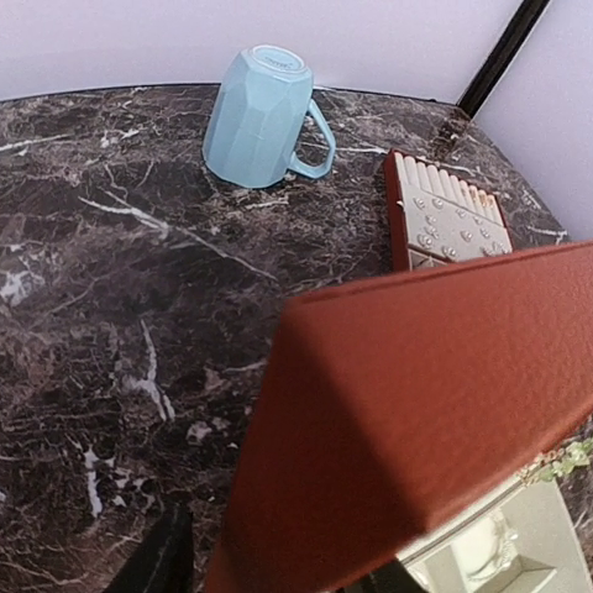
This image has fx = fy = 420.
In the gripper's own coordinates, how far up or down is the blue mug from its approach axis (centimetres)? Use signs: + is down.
-10.4
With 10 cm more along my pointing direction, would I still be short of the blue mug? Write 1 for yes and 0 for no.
1
